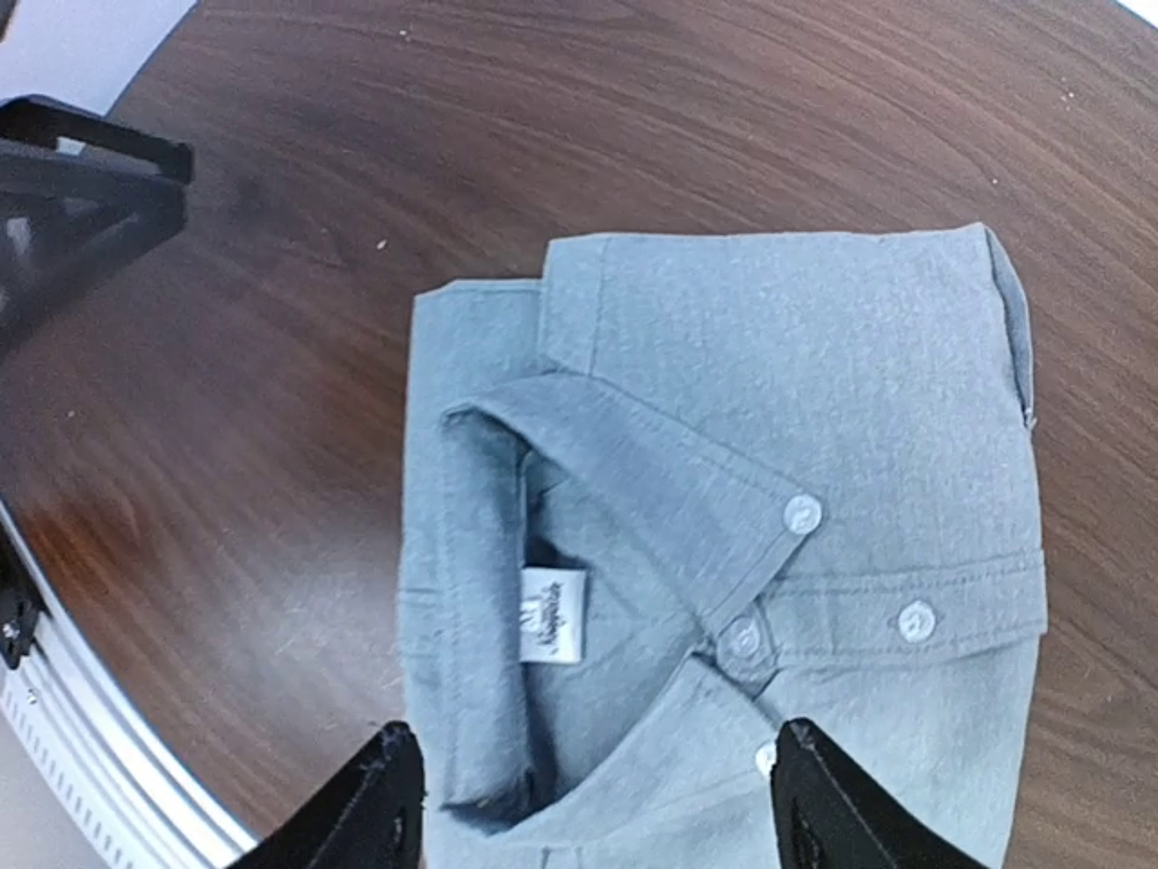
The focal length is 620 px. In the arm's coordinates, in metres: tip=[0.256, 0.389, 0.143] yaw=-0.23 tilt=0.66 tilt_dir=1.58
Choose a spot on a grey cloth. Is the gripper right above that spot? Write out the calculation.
Grey cloth: at (766, 433)
Spot straight below the gripper: (655, 663)
Offset right in the image ≈ 0.038 m
Offset up in the image ≈ 0.073 m
Image right, in the arm's axes = (cos(yaw), sin(yaw)) = (cos(-0.23), sin(-0.23)) = (0.974, -0.228)
Image up, in the arm's axes = (-sin(yaw), cos(yaw)) = (0.228, 0.974)
Move = offset right × image right + offset up × image up = 0.038 × (0.974, -0.228) + 0.073 × (0.228, 0.974) = (0.054, 0.062) m
Goal = tip + move = (0.256, 0.389) + (0.054, 0.062) = (0.310, 0.451) m
Distance to move = √(0.054² + 0.062²) = 0.082 m
Lined up (within 0.02 m)? 0.082 ≥ 0.02, so no
